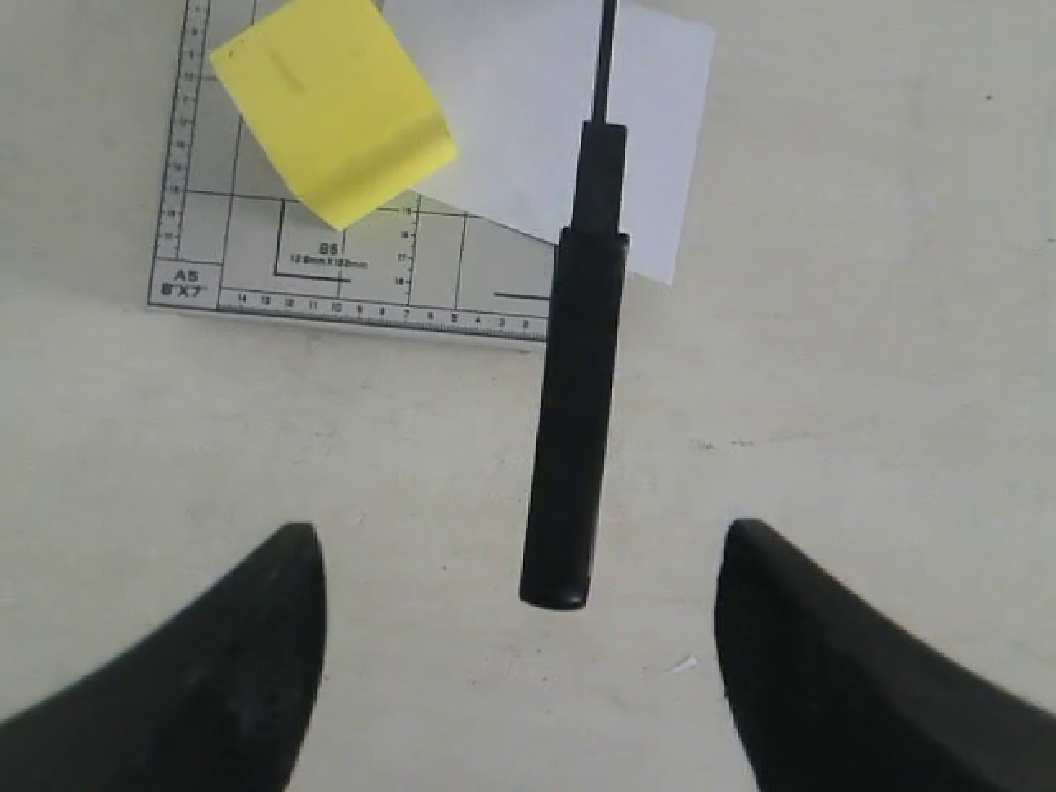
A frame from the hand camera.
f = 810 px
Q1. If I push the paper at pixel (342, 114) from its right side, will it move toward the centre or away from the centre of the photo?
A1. away from the centre

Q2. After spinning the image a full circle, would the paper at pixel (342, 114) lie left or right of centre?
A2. left

